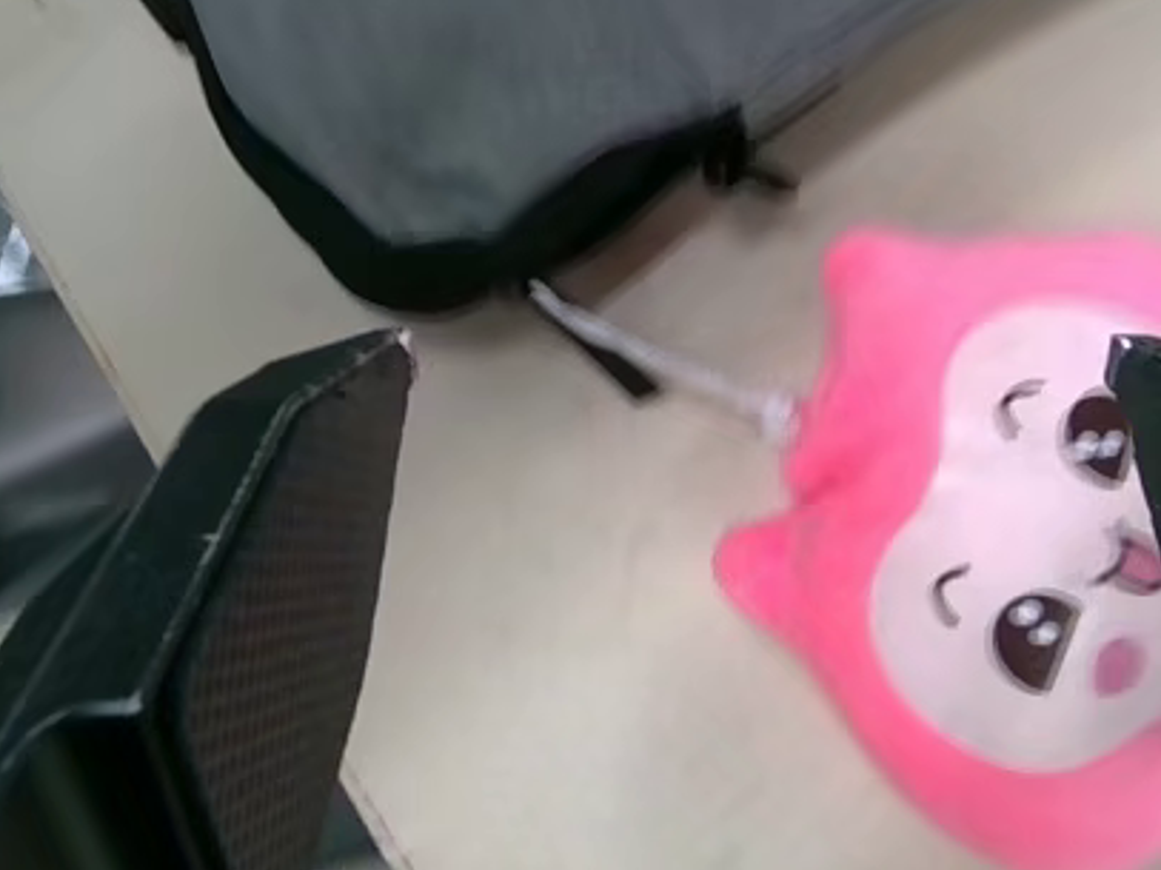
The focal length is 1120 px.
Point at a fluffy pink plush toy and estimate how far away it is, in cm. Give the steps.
Location: (959, 569)
Edge pixels: (948, 831), (1014, 241)
Size in pixels = sqrt((1014 - 948)^2 + (831 - 241)^2) = 594 px
Physical size: about 8.3 cm
Depth = focal length * physical size / size in pixels = 1120 * 8.3 / 594 = 15.6 cm
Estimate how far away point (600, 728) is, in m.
0.182
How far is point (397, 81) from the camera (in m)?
0.200
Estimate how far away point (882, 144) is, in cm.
21.1
